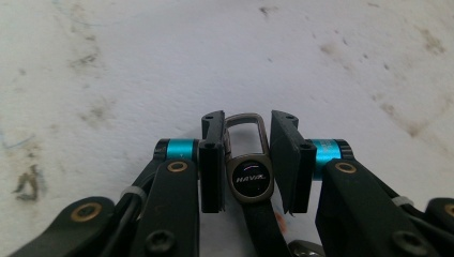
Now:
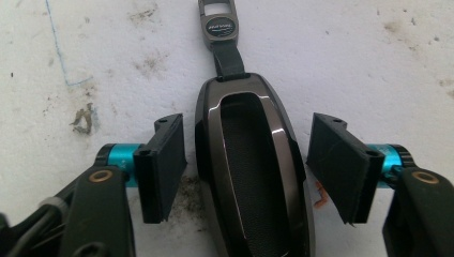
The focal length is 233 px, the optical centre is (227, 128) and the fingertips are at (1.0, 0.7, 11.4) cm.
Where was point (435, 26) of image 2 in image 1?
[363, 44]
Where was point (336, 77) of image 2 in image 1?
[283, 104]
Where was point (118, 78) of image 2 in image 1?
[63, 133]
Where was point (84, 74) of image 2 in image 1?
[24, 133]
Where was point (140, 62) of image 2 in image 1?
[86, 112]
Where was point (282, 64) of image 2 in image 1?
[230, 97]
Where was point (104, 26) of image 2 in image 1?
[42, 77]
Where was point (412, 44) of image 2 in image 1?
[346, 63]
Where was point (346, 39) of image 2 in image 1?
[288, 64]
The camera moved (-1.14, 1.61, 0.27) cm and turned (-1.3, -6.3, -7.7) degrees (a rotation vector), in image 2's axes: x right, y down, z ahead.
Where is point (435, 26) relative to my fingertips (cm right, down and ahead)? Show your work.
Match in image 1: (363, 44)
Lens distortion: small
Corrected for the turn = (363, 44) rotated by (1.3, 6.3, 7.7) degrees = (413, 54)
Parallax in y = 54 - 26 = 28 px
Pixels from centre = 54 - 128 = -74 px
Depth = (focal length × move down - pixels from centre × move ahead) / parallax = (233 × 1.61 - (-74) × 0.27) / 28 = (375.13 - (-19.98)) / 28 = 395.11 / 28 = 14.1 cm
Right of the camera = (x - centre x) × depth / focal length = (435 - 227) × 14.1 / 233 = 12.6 cm
Down from the camera = (y - centre y) × depth / focal length = (26 - 128) × 14.1 / 233 = -6.2 cm
From the fingertips = (right, down, depth) - fingertips = (12.6, -6.2, 14.1) - (1.0, 0.7, 11.4) = (11.6, -6.9, 2.7) cm
Between the fingers? no
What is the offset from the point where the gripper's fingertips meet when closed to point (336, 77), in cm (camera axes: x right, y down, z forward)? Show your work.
Match in image 1: (283, 104)
Lens distortion: small
Corrected for the turn = (283, 104) rotated by (1.3, 6.3, 7.7) degrees = (314, 108)
Parallax in y = 108 - 77 = 31 px
Pixels from centre = 108 - 128 = -20 px
Depth = (focal length × move down - pixels from centre × move ahead) / parallax = (233 × 1.61 - (-20) × 0.27) / 31 = (375.13 - (-5.4)) / 31 = 380.53 / 31 = 12.3 cm
Right of the camera = (x - centre x) × depth / focal length = (336 - 227) × 12.3 / 233 = 5.8 cm
Down from the camera = (y - centre y) × depth / focal length = (77 - 128) × 12.3 / 233 = -2.7 cm
From the fingertips = (right, down, depth) - fingertips = (5.8, -2.7, 12.3) - (1.0, 0.7, 11.4) = (4.8, -3.4, 0.9) cm
Between the fingers? no
